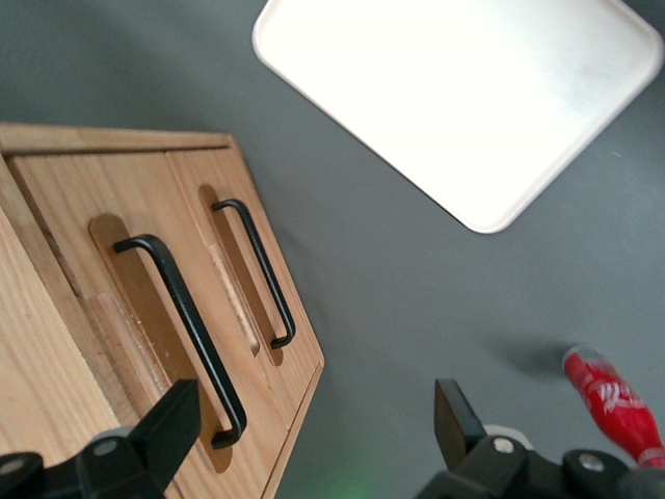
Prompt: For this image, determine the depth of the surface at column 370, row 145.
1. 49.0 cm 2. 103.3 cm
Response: 1

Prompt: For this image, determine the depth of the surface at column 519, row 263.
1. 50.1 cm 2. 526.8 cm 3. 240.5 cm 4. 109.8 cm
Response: 1

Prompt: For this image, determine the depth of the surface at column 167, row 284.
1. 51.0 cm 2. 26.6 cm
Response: 2

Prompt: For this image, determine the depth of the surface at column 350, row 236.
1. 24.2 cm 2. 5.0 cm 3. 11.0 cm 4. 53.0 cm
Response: 4

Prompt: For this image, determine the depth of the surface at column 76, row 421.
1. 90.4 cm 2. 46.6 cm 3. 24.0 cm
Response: 3

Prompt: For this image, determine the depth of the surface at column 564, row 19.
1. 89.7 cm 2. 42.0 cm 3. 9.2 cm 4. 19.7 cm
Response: 2

